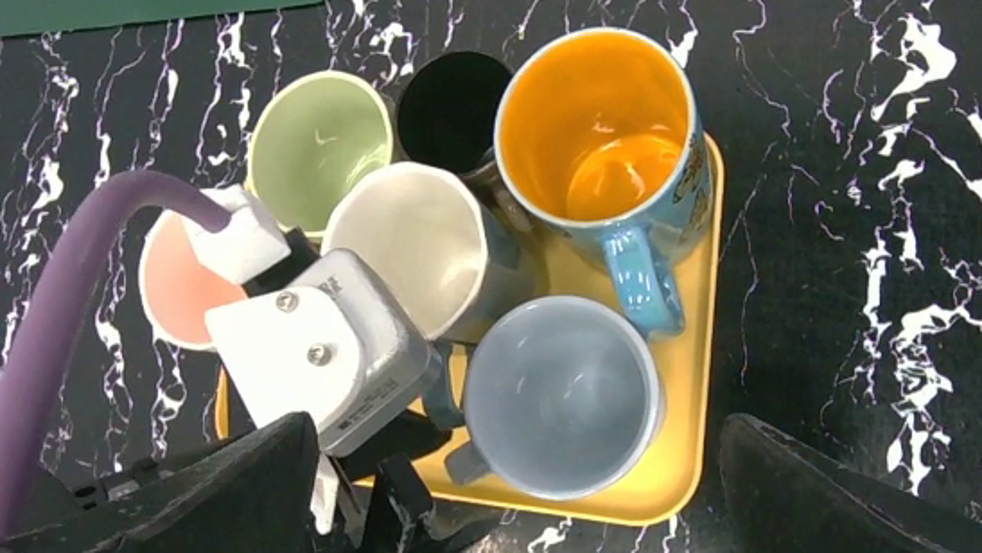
In the frame, is the mug at (562, 386) right or left of the jaws?
A) left
B) right
B
To be placed on the mug at (562, 386), does the yellow tray at (657, 487) have to go down or up in the frame?
A) down
B) up
B
How should the gripper move sideways to line up with the yellow tray at (657, 487): to the left or to the right?
A) right
B) left
A
